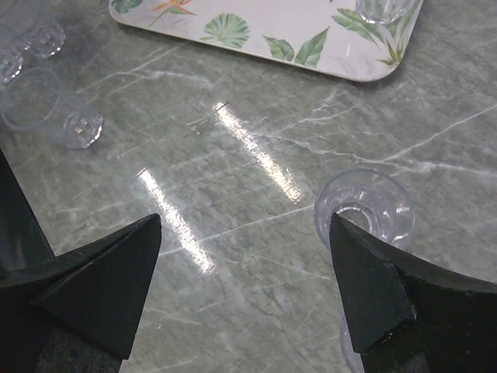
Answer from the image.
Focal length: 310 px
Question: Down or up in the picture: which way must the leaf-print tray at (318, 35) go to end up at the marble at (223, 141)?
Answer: down

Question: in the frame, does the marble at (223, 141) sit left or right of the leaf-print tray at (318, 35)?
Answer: left

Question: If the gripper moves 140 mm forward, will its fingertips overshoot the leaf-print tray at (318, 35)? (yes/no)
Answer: no

